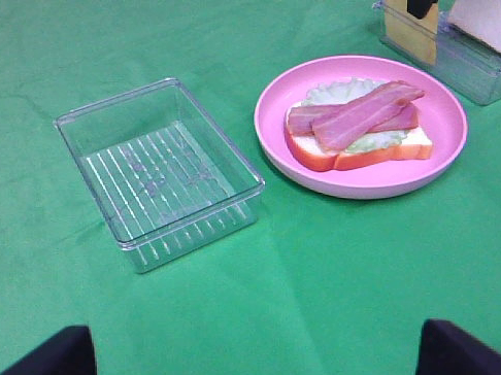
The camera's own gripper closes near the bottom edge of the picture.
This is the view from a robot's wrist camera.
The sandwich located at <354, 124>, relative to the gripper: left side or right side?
right
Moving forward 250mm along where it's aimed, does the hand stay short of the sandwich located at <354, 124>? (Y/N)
Y
